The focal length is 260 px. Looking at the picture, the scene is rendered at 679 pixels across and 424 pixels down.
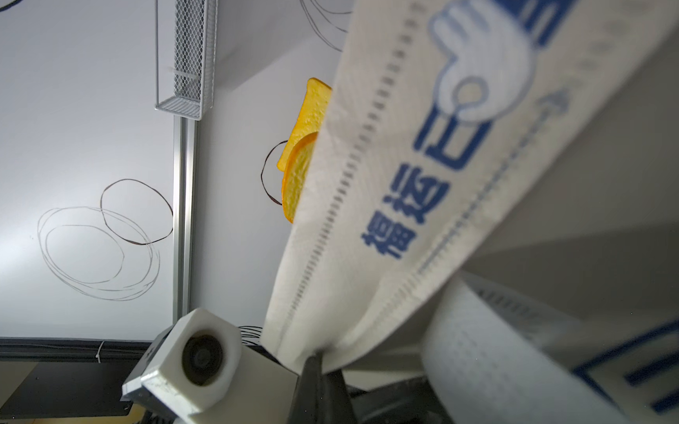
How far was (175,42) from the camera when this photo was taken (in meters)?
0.321

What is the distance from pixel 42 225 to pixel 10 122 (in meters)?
0.160

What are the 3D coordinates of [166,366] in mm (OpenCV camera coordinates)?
(-71, 59, 101)

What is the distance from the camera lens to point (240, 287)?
0.553 m

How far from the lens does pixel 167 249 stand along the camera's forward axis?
47.7 centimetres

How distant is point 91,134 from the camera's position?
36.9 centimetres

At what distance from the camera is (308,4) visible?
367mm

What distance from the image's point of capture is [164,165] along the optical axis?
1.346 feet

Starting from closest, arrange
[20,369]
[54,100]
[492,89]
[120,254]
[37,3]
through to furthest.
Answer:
[492,89] < [37,3] < [54,100] < [120,254] < [20,369]

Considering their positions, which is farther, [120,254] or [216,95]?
[120,254]

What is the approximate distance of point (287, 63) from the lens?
392mm

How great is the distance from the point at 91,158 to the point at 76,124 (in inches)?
1.90

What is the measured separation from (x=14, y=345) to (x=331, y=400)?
80.5 cm

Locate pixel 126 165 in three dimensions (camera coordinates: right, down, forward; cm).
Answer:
(-34.2, -6.9, 39.8)

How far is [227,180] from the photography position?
447 mm

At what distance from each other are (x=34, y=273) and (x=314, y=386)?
0.666 m

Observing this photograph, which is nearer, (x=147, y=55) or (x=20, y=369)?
(x=147, y=55)

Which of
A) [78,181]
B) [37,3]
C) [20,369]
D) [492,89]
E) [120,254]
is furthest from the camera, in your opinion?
[20,369]

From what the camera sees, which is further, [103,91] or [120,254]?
[120,254]

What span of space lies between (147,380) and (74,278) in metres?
0.567

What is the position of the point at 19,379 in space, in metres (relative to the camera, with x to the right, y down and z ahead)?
(-0.707, 0.344, 0.522)

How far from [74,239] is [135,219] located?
0.367 feet

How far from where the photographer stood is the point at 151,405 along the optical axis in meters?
0.104
